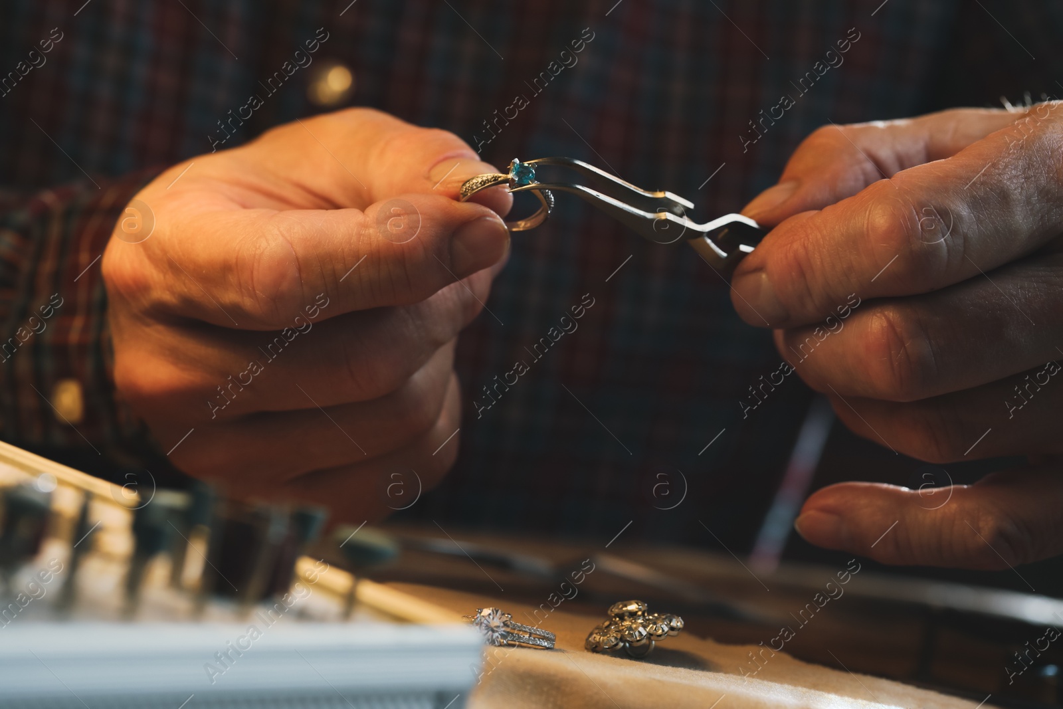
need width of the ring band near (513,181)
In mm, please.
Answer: approximately 19mm
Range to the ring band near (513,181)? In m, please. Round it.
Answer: approximately 0.24m
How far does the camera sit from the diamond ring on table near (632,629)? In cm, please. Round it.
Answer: approximately 23cm
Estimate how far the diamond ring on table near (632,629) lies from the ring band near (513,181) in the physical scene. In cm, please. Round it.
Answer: approximately 10cm
